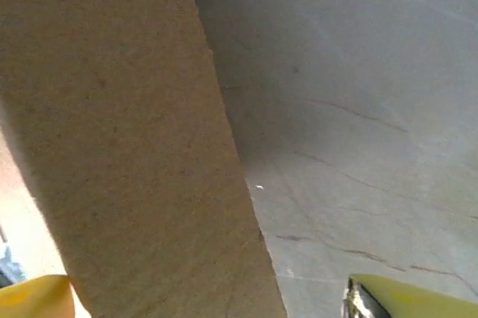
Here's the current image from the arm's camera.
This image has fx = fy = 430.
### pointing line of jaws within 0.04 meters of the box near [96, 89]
no

